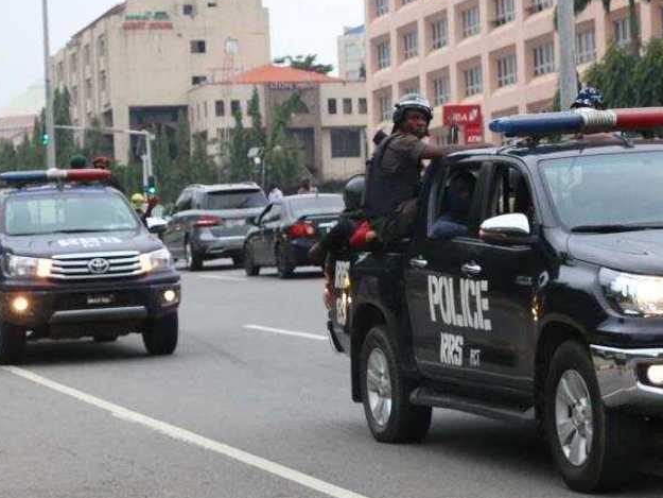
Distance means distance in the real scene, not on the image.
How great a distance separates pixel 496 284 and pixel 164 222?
10.1 m

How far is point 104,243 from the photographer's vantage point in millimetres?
19531

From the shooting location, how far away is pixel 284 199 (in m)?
36.9

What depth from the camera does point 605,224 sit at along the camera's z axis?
984 cm

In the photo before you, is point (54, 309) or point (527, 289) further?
point (54, 309)

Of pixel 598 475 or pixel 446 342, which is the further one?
pixel 446 342

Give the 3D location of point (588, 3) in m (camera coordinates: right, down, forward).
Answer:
(9.24, -8.83, 71.54)

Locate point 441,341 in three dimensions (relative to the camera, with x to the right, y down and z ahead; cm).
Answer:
(61, 51, 1097)

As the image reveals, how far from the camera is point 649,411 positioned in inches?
348

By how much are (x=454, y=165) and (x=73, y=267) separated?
860 cm

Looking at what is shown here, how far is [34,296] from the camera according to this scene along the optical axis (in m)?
19.1

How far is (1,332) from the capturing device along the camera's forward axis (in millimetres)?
19313

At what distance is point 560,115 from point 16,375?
896cm

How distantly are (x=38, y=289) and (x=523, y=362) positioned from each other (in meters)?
9.89

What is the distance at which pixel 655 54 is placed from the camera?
65.0m

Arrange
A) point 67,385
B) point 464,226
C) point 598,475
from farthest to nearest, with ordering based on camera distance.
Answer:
point 67,385 > point 464,226 > point 598,475

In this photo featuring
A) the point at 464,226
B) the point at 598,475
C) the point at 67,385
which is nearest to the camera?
the point at 598,475

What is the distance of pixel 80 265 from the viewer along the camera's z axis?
1925 cm

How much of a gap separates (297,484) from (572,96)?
20.2 m

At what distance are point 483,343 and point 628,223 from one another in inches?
42.9

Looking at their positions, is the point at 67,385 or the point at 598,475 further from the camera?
the point at 67,385

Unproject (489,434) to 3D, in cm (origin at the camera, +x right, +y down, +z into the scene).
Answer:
(96, 112, 1208)

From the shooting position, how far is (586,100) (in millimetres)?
14594
